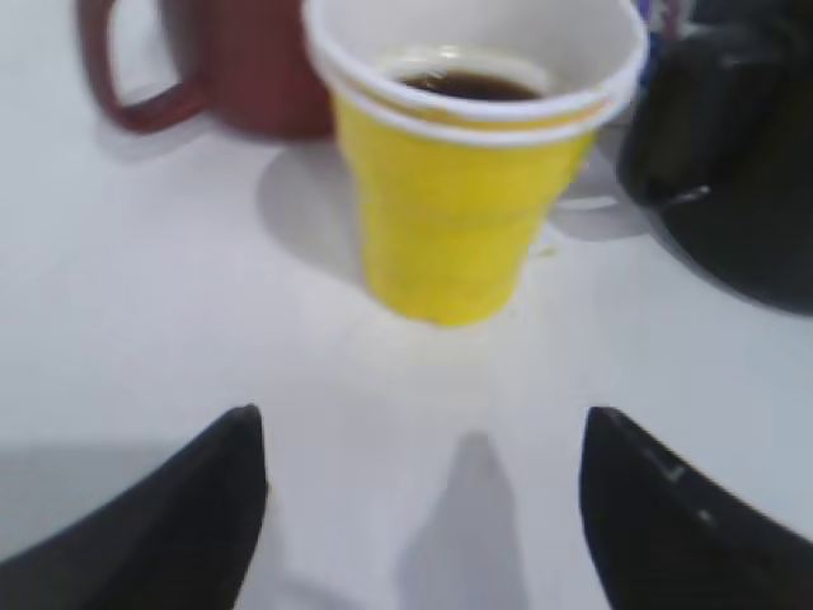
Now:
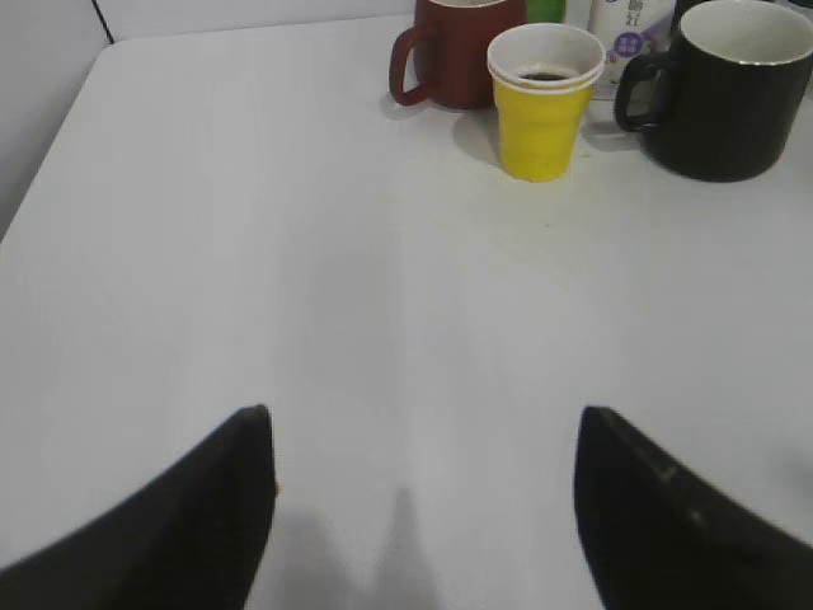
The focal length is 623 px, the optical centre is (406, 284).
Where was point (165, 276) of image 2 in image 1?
out of view
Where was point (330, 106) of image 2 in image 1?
out of view
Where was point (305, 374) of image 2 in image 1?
out of view
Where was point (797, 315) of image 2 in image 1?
out of view
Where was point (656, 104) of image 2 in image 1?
[709, 146]
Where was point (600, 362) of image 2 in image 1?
out of view
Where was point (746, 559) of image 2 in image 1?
on the gripper
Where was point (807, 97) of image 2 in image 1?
out of view
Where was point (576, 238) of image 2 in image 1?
hidden
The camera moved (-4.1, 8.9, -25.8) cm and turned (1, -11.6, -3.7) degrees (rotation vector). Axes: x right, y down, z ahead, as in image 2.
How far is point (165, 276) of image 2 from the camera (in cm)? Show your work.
In image 1: out of view, so can't triangulate
Depth ≈ 39.7 cm
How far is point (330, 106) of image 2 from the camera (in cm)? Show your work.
In image 1: out of view, so can't triangulate
Depth ≈ 51.6 cm
